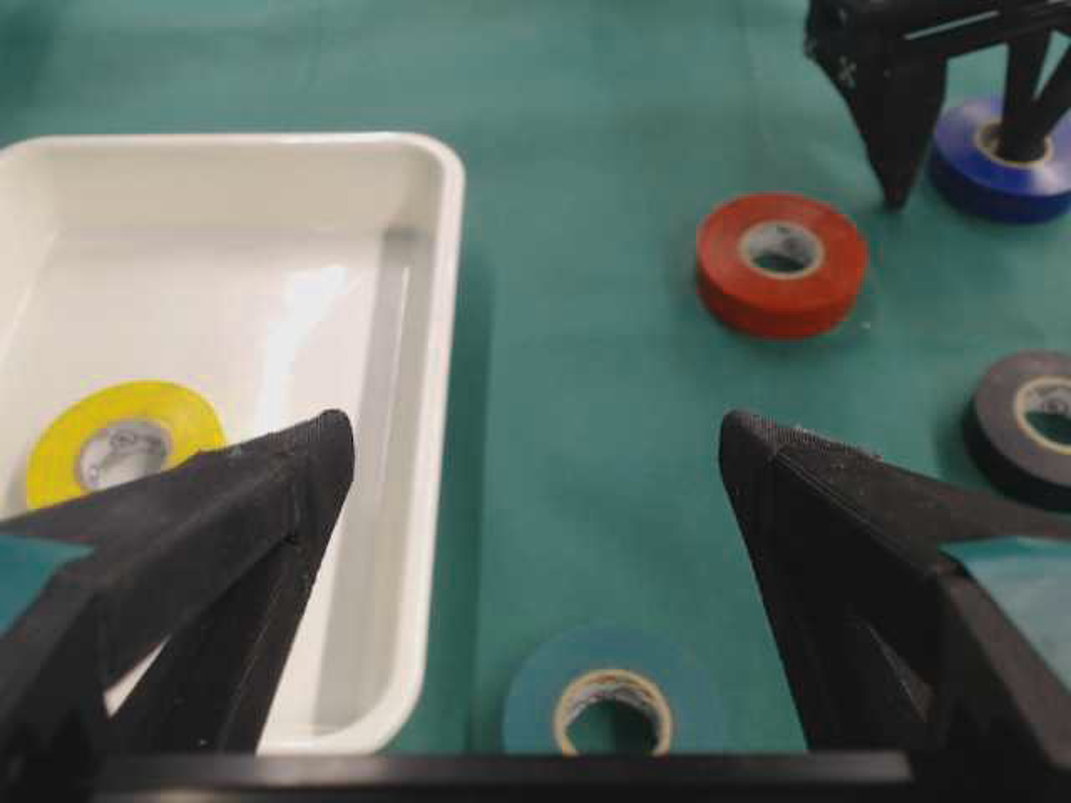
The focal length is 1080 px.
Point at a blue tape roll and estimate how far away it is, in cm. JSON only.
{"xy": [586, 668], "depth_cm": 36.5}
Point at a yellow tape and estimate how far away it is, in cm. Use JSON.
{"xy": [131, 430], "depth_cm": 42.8}
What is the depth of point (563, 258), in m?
0.51
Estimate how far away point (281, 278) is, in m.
0.50
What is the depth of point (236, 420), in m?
0.45
